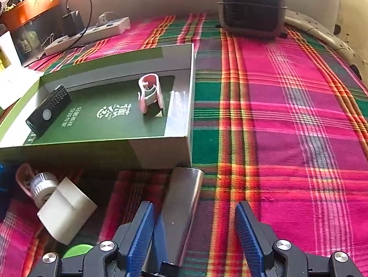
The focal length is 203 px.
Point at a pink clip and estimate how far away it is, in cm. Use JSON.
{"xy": [149, 92], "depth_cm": 19.2}
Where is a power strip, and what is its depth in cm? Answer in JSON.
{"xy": [88, 34], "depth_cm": 38.8}
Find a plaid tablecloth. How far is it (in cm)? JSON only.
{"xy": [309, 132], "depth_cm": 16.2}
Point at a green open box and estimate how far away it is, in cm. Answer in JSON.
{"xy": [161, 151], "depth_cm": 13.4}
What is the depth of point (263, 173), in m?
0.142
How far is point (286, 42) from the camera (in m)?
0.296
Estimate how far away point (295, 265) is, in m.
0.062
